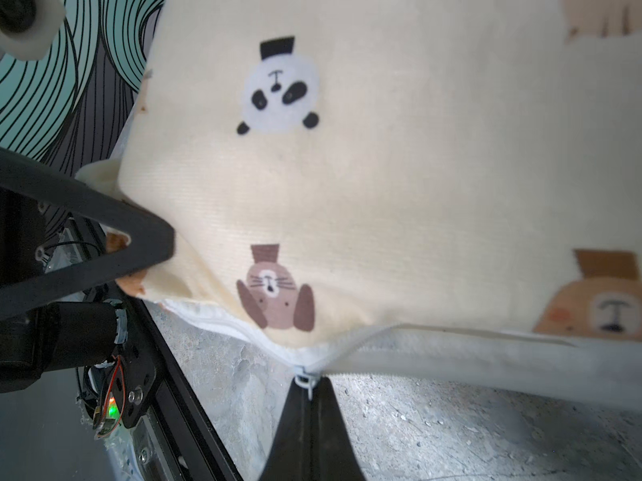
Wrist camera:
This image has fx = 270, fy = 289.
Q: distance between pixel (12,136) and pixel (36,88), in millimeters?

78

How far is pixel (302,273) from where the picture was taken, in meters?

0.083

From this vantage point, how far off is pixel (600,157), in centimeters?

6.8

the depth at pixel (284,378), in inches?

7.9

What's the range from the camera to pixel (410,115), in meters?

0.078

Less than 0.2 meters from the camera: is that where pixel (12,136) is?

no

